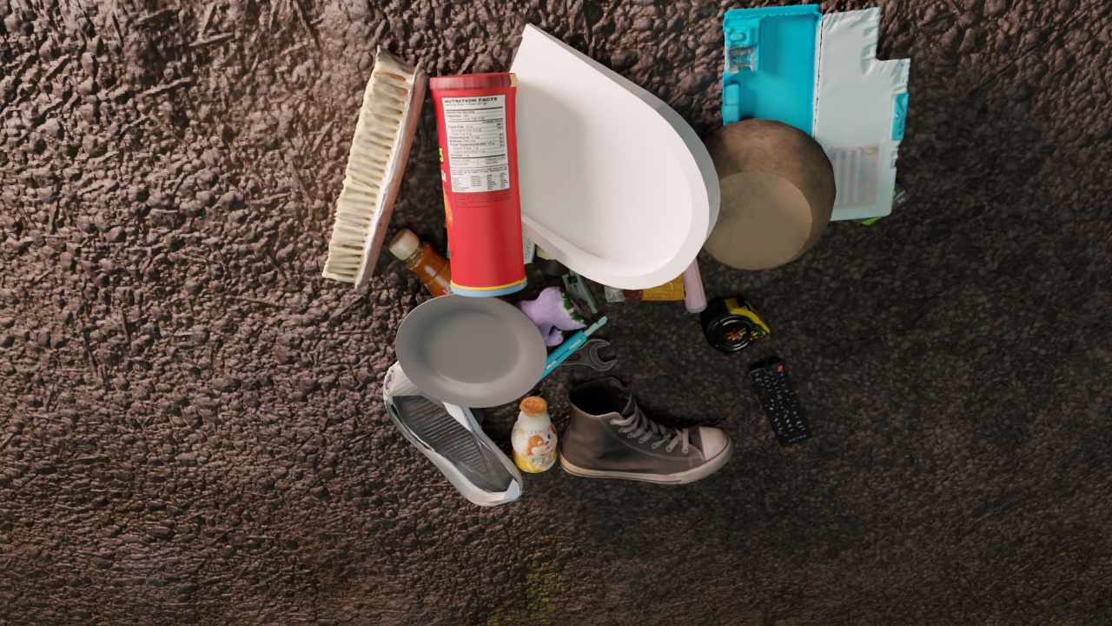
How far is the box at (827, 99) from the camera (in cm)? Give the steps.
Edge pixels: (834, 13), (834, 221)
Real size across the view: about 21.1 cm
Apparent size = 221 - 13 = 208 px
Focal length: about 800 px
Distance from the camera = focal length * real size / apparent size = 800 * 21.1 / 208 = 81.2 cm
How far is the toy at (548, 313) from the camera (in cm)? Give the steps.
Edge pixels: (523, 300), (557, 345)
Real size across the view: about 6.8 cm
Apparent size = sqrt((557 - 523)^2 + (345 - 300)^2) = 56 px
Distance from the camera = focal length * real size / apparent size = 800 * 6.8 / 56 = 97.1 cm
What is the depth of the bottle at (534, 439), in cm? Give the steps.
Edge pixels: (534, 396), (534, 473)
Real size across the view: about 10.4 cm
Apparent size = 473 - 396 = 77 px
Distance from the camera = focal length * real size / apparent size = 800 * 10.4 / 77 = 108.1 cm
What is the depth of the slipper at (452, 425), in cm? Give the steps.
Edge pixels: (389, 368), (517, 499)
Real size across the view: about 24.4 cm
Apparent size = sqrt((517 - 389)^2 + (499 - 368)^2) = 183 px
Distance from the camera = focal length * real size / apparent size = 800 * 24.4 / 183 = 106.7 cm
